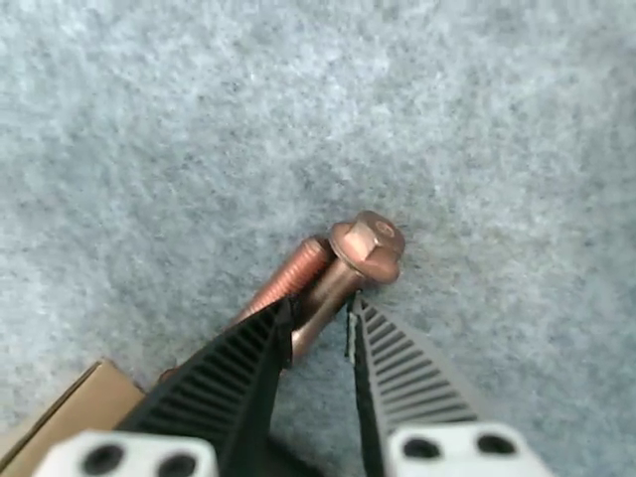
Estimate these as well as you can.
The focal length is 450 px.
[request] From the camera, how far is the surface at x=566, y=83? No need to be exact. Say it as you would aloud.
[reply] Ten centimetres
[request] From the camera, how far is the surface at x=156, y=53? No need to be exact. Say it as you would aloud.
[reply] Eleven centimetres
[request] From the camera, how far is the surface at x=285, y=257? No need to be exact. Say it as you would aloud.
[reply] Thirteen centimetres
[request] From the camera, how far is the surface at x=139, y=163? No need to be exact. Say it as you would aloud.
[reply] Twelve centimetres
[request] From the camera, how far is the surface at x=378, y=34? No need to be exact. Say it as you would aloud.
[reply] Ten centimetres
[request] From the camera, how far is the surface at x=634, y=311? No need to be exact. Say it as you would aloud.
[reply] Twelve centimetres
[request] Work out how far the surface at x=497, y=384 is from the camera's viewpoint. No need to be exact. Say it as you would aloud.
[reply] Thirteen centimetres
